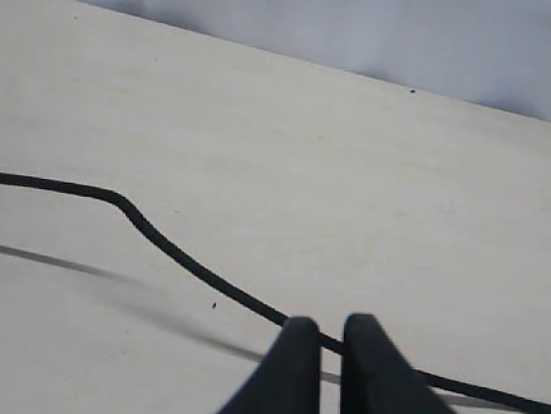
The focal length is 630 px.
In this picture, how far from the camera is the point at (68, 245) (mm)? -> 387 millimeters
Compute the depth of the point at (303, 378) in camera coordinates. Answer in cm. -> 9.0 centimeters
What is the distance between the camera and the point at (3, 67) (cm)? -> 53.8 centimeters
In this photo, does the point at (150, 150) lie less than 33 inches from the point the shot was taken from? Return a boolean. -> true
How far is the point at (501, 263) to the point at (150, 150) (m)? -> 0.281 meters
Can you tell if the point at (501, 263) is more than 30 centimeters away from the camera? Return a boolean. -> true
